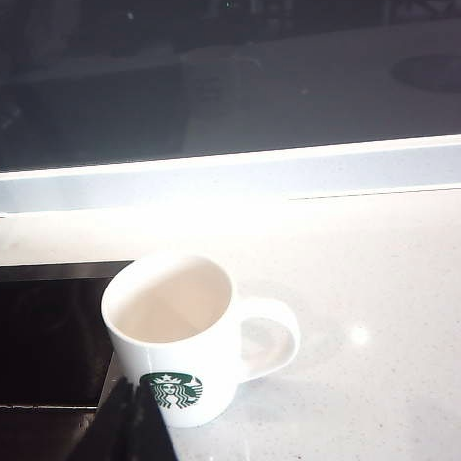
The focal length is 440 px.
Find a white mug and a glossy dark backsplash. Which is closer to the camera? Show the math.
White mug: pixel (173, 312), depth ~ 32.8 cm
Glossy dark backsplash: pixel (11, 81), depth ~ 48.1 cm
Comparison: 32.8 < 48.1
Closer: white mug
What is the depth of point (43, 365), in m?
0.36
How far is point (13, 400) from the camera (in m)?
0.34
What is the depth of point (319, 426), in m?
0.29
